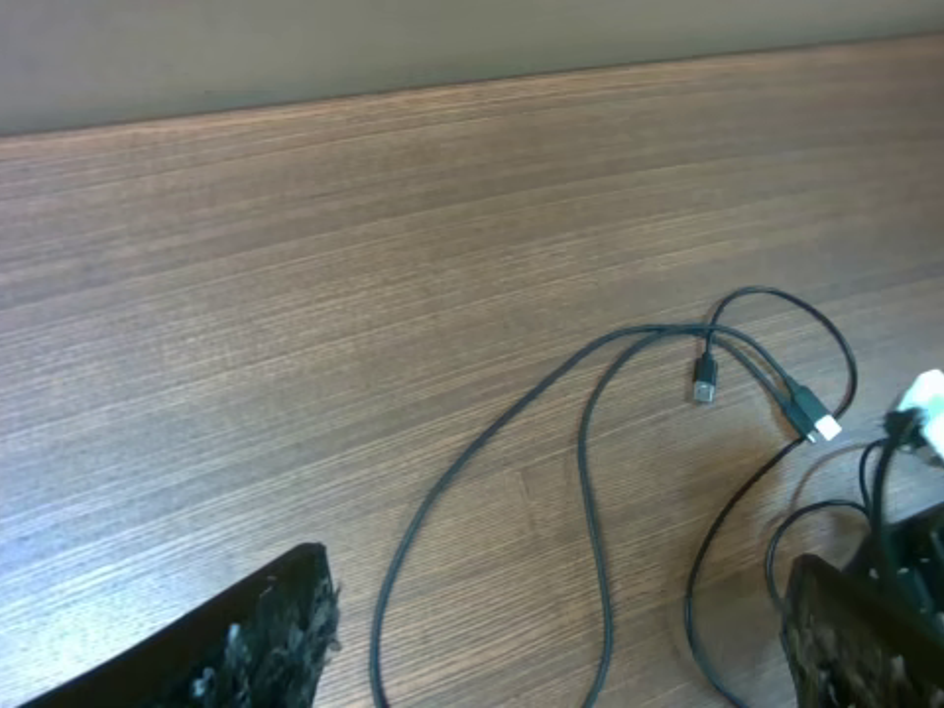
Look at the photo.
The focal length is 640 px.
Q1. which way to nudge the arm for the small plug at [705, 370], left or right
Tell me briefly.
A1. Right.

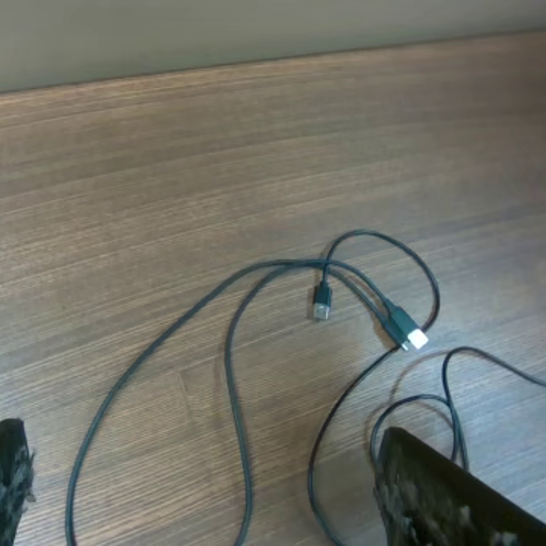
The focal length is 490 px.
Q2. which way to nudge the arm for the small plug at [322, 293], left or right
Tell me briefly.
A2. Right.

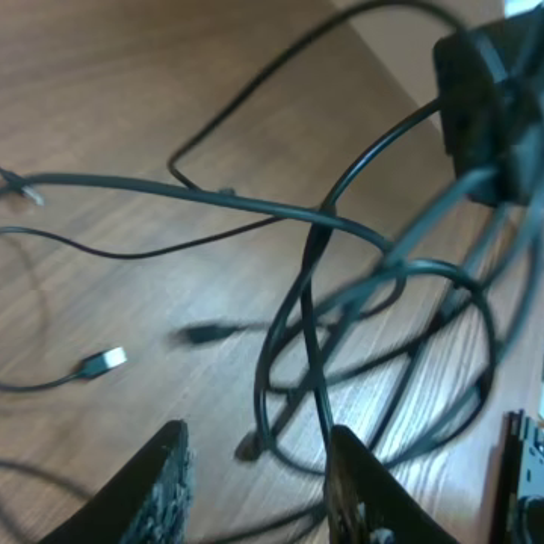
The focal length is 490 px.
Q3. which way to nudge the arm for the small plug at [97, 364], left or right
Tell me briefly.
A3. Left.

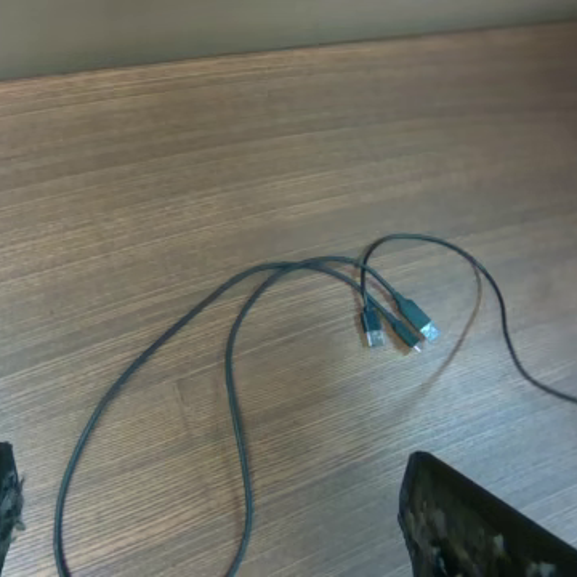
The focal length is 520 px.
Q4. which way to nudge the arm for the small plug at [411, 310], left or right
Tell me briefly.
A4. Right.

